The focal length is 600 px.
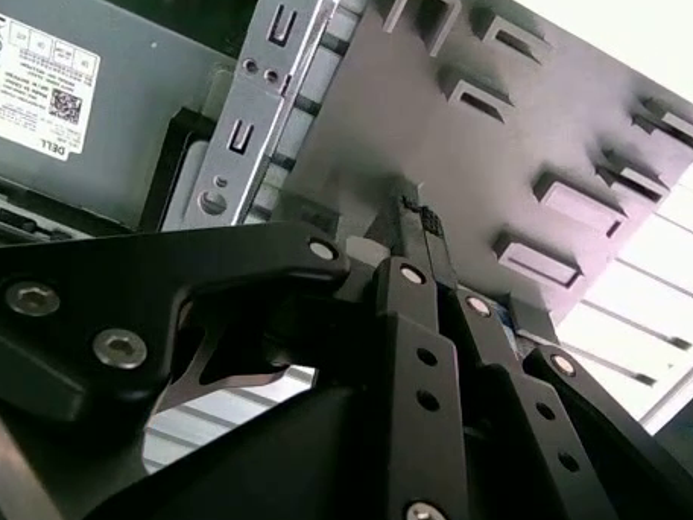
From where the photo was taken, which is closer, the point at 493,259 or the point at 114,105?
the point at 114,105

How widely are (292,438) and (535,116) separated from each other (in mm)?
318

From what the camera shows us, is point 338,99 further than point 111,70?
Yes

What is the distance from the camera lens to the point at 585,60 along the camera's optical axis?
335mm

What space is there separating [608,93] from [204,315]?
31.9 cm

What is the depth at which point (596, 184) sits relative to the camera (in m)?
0.371

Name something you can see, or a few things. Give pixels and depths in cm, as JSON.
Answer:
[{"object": "holder", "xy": [531, 110], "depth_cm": 35.1}]

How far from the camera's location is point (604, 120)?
0.351 meters

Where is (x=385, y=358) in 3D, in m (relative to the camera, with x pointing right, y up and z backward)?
(0.006, -0.015, -0.091)

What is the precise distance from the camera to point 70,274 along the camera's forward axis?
8.3cm

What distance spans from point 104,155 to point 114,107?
1.9 cm

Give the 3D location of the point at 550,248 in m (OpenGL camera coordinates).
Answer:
(0.135, 0.007, -0.395)

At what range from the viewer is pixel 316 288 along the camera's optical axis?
0.371ft

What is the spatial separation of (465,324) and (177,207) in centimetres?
13.0

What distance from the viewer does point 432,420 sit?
0.081m

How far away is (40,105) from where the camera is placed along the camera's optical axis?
0.687ft

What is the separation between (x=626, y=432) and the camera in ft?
0.340

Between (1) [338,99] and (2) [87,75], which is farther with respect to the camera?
(1) [338,99]
